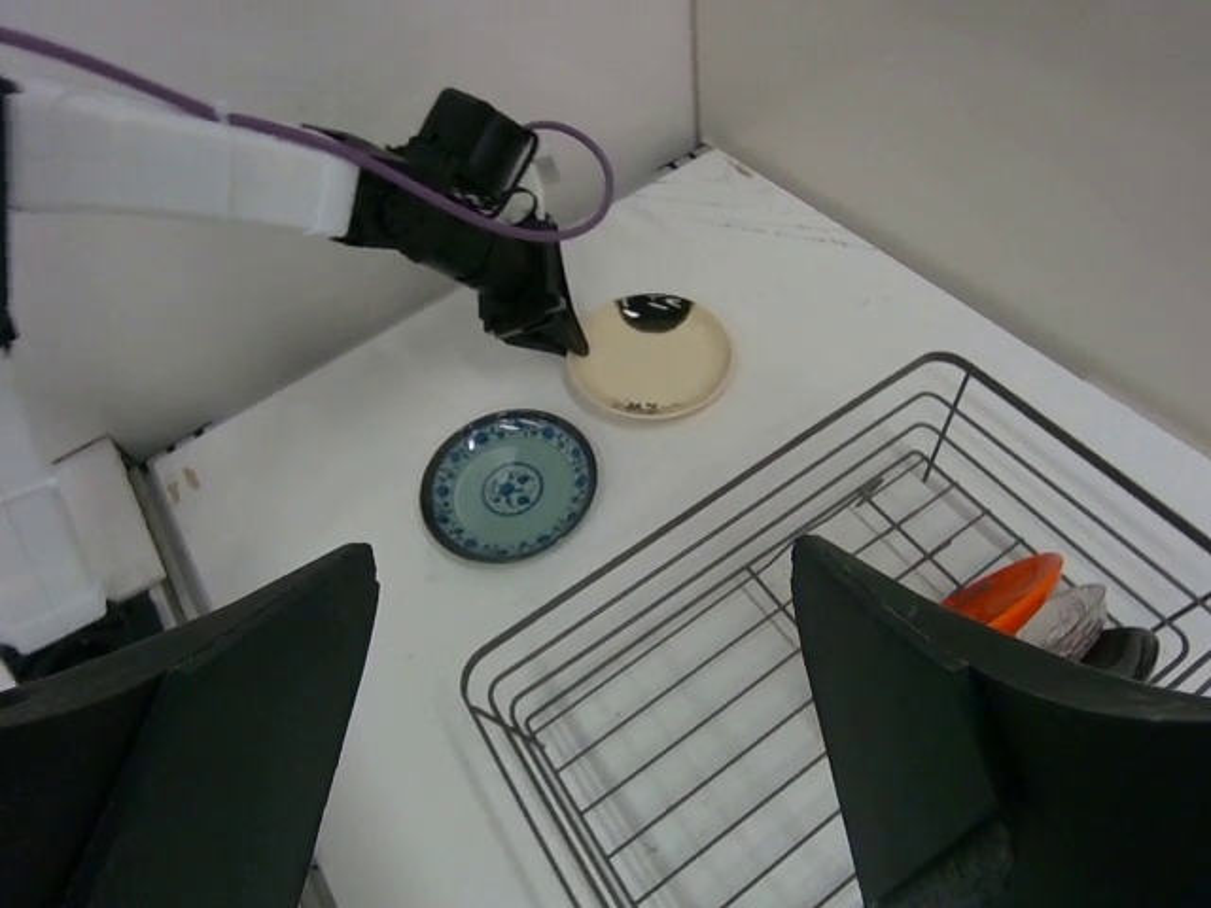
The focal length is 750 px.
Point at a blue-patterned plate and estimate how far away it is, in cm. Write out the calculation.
Pixel: (511, 481)
Edges: (424, 519), (591, 453)
Size in pixels = √((591 - 424)² + (519 - 453)²) = 180 px
Physical size ≈ 14.9 cm
Distance from the camera = focal length × physical size / size in pixels = 750 × 14.9 / 180 = 62.1 cm
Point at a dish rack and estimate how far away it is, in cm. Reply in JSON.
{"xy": [646, 717], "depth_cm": 51.5}
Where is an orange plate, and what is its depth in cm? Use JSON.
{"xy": [1003, 600], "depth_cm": 42.0}
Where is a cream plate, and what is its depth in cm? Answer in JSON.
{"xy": [657, 364], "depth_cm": 69.2}
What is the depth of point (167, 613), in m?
0.60
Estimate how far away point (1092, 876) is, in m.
0.06
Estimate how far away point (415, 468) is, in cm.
66.1
